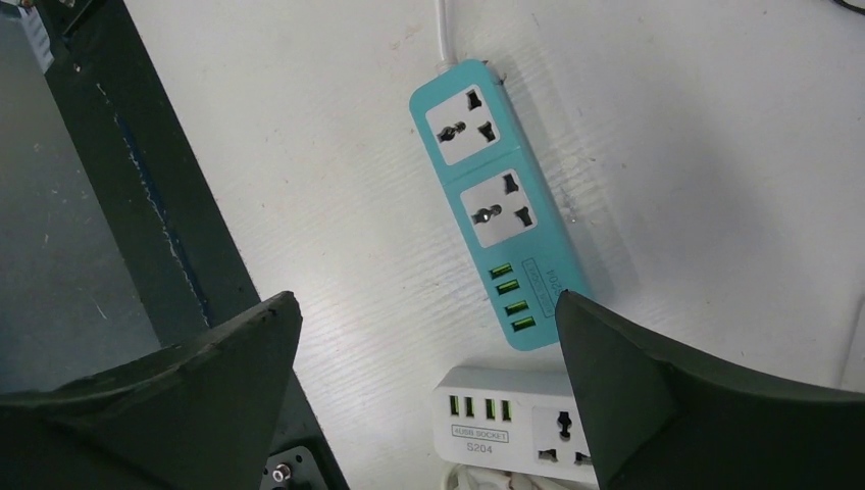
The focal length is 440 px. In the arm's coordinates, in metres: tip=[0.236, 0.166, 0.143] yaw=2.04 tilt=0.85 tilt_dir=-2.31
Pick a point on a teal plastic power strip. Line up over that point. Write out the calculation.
Teal plastic power strip: at (485, 162)
Spot straight below the gripper: (495, 261)
Offset right in the image ≈ -0.007 m
Offset up in the image ≈ 0.053 m
Image right, in the arm's axes = (cos(yaw), sin(yaw)) = (cos(2.04), sin(2.04)) = (-0.452, 0.892)
Image up, in the arm's axes = (-sin(yaw), cos(yaw)) = (-0.892, -0.452)
Move = offset right × image right + offset up × image up = -0.007 × (-0.452, 0.892) + 0.053 × (-0.892, -0.452) = (-0.044, -0.030) m
New position = tip + move = (0.236, 0.166) + (-0.044, -0.030) = (0.192, 0.136) m
Distance to move = √((-0.044)² + (-0.030)²) = 0.053 m
Lined up to begin with (within 0.02 m)? 0.053 ≥ 0.02, so no
